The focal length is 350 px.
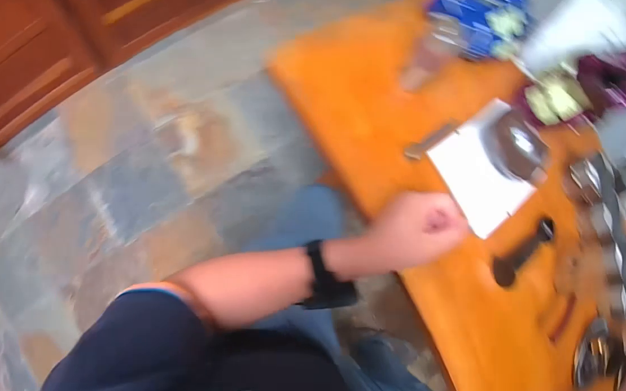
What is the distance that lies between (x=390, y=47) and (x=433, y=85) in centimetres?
8.3

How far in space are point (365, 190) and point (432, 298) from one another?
167 mm

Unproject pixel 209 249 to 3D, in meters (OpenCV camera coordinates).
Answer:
(-0.332, 0.177, 1.082)

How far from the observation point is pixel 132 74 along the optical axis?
3.584ft

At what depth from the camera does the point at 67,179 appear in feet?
3.302

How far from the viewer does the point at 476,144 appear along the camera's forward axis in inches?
17.41

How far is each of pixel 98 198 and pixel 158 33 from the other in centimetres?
67.3

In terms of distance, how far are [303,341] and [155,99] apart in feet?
3.300

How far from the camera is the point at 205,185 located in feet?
3.703

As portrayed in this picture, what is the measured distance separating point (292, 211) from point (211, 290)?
56.7 centimetres

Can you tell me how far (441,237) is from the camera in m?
0.368

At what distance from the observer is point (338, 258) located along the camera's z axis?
1.203 feet

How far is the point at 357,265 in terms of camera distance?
366 millimetres

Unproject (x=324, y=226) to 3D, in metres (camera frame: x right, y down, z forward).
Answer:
(0.028, 0.076, 0.861)

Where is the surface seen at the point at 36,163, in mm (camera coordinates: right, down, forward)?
(-992, -126, 968)

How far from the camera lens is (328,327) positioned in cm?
58.3

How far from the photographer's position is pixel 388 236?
0.373 meters
